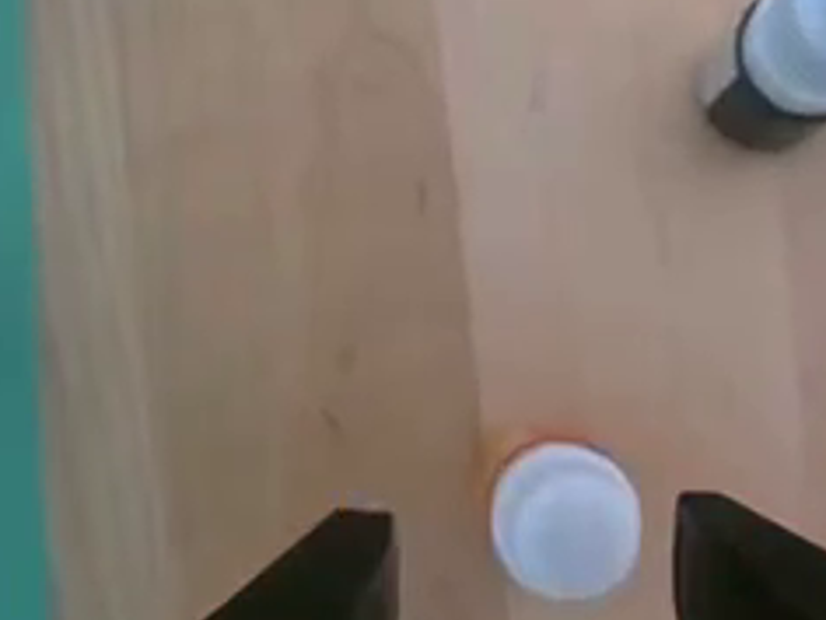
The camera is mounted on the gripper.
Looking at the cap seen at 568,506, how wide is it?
1.6 centimeters
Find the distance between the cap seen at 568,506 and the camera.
12.1 centimeters
